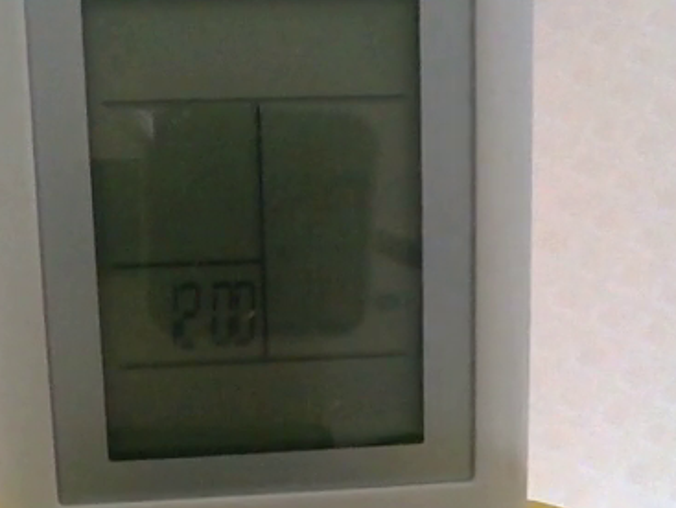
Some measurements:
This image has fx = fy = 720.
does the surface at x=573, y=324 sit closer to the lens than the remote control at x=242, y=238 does no
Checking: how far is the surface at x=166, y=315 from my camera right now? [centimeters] 6.7
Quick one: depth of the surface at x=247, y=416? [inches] 2.7
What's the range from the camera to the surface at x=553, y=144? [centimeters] 82.1
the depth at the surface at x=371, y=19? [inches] 2.7
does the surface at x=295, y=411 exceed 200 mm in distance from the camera no
